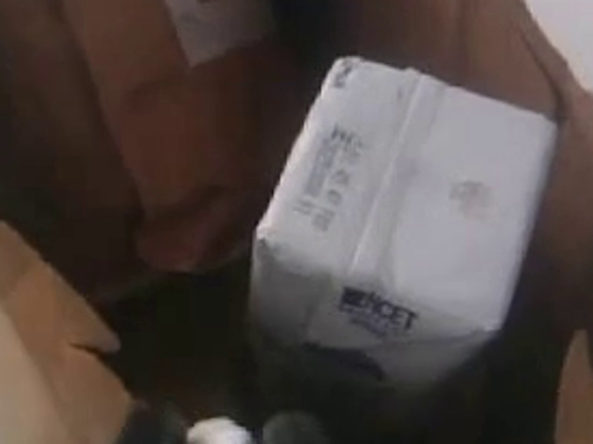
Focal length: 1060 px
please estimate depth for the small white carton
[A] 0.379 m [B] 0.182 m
B
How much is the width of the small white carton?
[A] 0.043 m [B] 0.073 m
A
